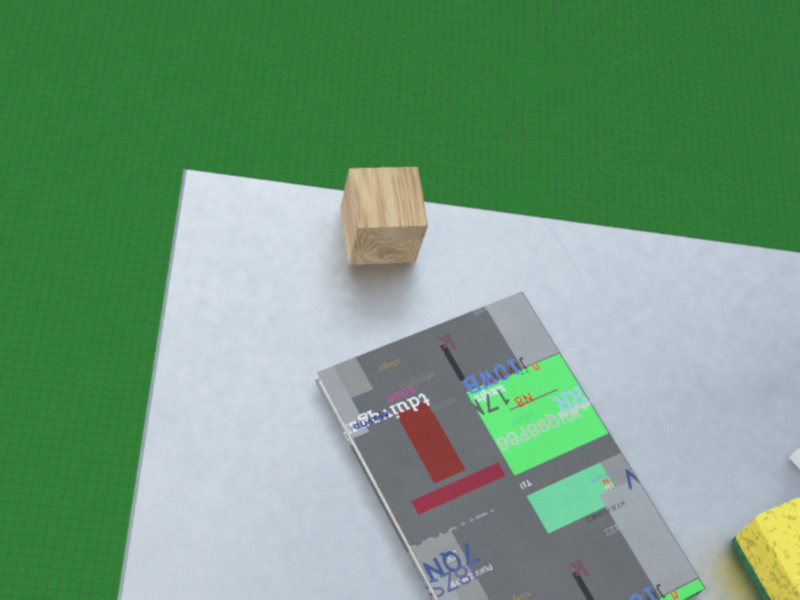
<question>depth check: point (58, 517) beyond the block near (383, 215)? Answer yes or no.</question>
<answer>yes</answer>
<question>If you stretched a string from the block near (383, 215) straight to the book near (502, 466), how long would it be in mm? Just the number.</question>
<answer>153</answer>
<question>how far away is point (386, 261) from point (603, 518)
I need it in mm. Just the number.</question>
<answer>191</answer>
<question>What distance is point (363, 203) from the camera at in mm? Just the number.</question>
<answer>777</answer>
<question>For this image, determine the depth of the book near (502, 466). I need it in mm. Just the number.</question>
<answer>743</answer>
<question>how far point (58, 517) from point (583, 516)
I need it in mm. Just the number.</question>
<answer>1057</answer>
